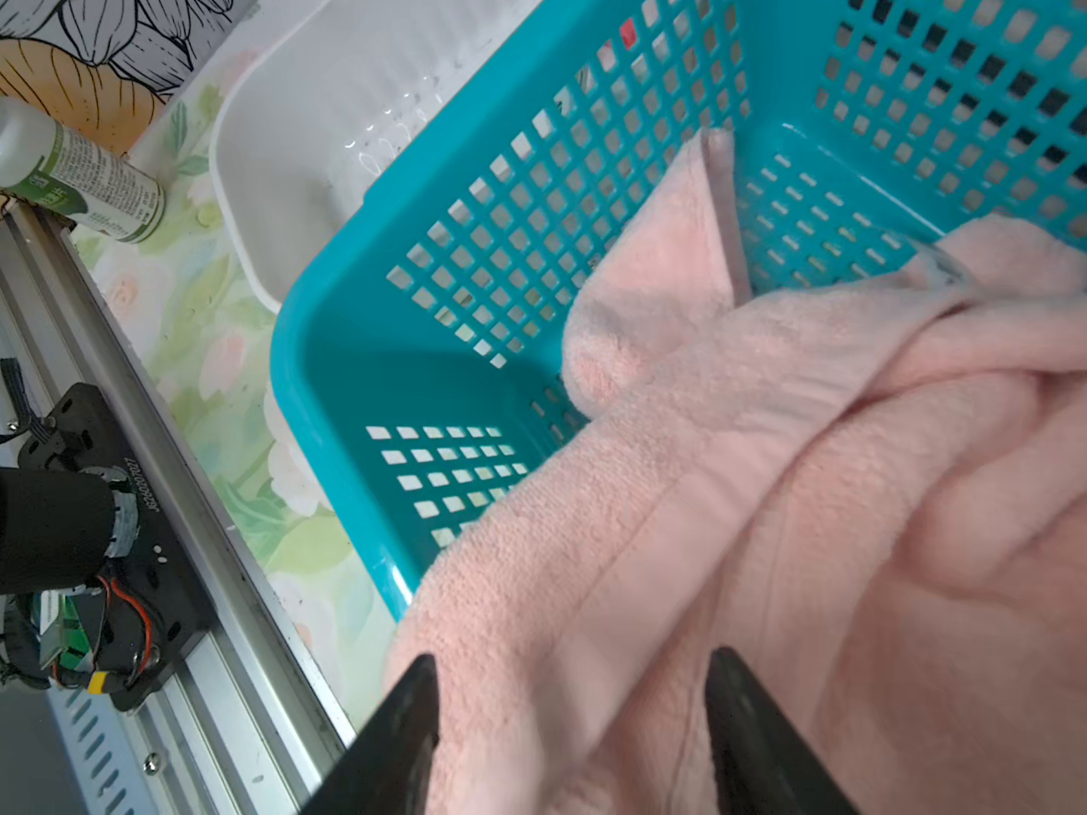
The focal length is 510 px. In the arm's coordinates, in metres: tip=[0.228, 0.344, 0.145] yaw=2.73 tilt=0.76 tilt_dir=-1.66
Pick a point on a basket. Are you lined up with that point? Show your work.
Basket: pixel (1055, 68)
Where the gripper would land, going straight down: (667, 588)
Gap right in the picture ≈ 0.130 m
Gap up in the picture ≈ 0.149 m
Picture right, in the arm's axes = (cos(yaw), sin(yaw)) = (cos(2.73), sin(2.73)) = (-0.916, 0.400)
Picture up, in the arm's axes = (-sin(yaw), cos(yaw)) = (-0.400, -0.916)
Move = gap right · picture right + gap up · picture up = 0.130 · (-0.916, 0.400) + 0.149 · (-0.400, -0.916) = (-0.179, -0.084) m
Goal = tip + move = (0.228, 0.344) + (-0.179, -0.084) = (0.049, 0.260) m
Distance to move = √((-0.179)² + (-0.084)²) = 0.198 m
Lined up (within 0.02 m)? 0.198 ≥ 0.02, so no
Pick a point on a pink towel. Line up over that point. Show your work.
Pink towel: pixel (965, 496)
Where the gripper would land, going straight down: (667, 588)
Gap right in the picture ≈ 0.089 m
Gap up in the picture ≈ 0.033 m
Picture right, in the arm's axes = (cos(yaw), sin(yaw)) = (cos(2.73), sin(2.73)) = (-0.916, 0.400)
Picture up, in the arm's axes = (-sin(yaw), cos(yaw)) = (-0.400, -0.916)
Move = gap right · picture right + gap up · picture up = 0.089 · (-0.916, 0.400) + 0.033 · (-0.400, -0.916) = (-0.095, 0.005) m
Goal = tip + move = (0.228, 0.344) + (-0.095, 0.005) = (0.133, 0.349) m
Distance to move = √((-0.095)² + 0.005²) = 0.095 m
Already lined up (within 0.02 m)? 0.095 ≥ 0.02, so no
